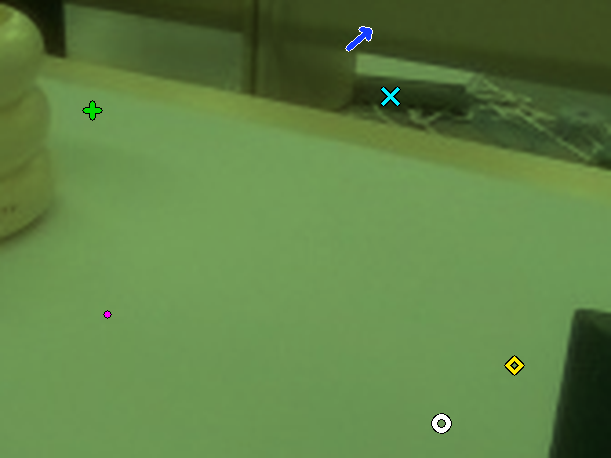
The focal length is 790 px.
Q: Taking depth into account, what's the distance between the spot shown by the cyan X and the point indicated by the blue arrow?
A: 689 millimeters
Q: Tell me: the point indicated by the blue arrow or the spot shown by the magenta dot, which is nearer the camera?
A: the spot shown by the magenta dot
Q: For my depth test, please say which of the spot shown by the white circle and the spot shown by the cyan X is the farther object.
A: the spot shown by the cyan X
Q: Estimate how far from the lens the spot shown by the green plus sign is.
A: 537 millimeters
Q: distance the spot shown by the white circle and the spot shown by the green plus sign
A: 349 millimeters
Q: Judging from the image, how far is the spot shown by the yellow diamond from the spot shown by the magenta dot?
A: 166 millimeters
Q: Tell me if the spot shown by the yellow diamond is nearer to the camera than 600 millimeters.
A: yes
